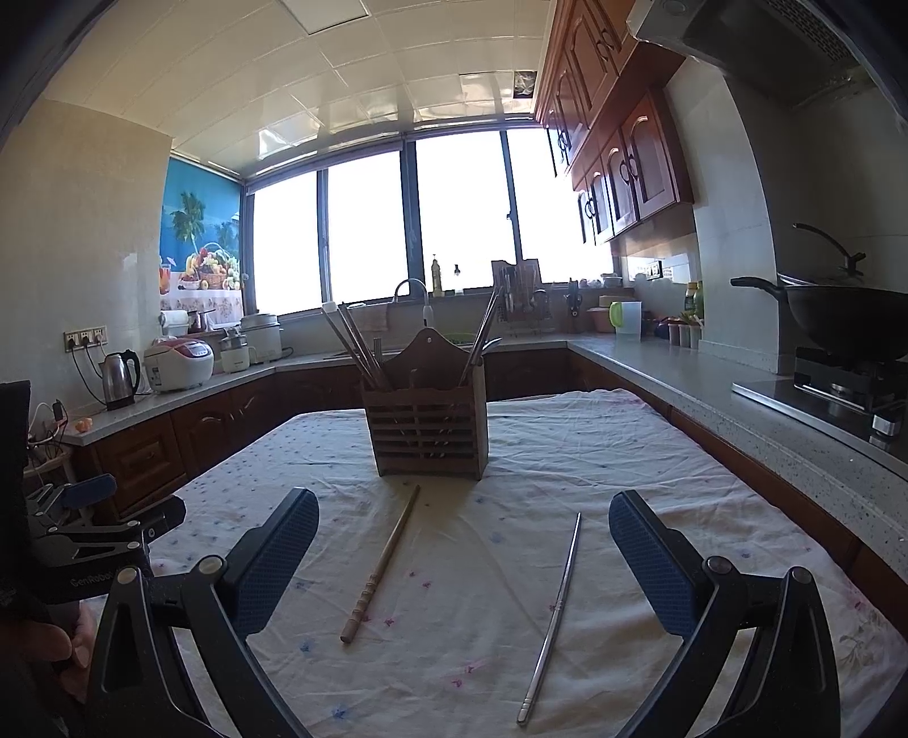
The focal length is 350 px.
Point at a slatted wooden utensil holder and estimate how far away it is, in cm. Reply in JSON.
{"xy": [424, 429], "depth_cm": 42.8}
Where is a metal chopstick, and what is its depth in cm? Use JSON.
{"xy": [568, 565], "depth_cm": 24.8}
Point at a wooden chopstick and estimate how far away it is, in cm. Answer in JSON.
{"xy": [348, 634], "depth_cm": 18.7}
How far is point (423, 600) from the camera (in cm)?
22.7
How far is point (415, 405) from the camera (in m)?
0.423
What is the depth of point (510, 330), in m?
1.877
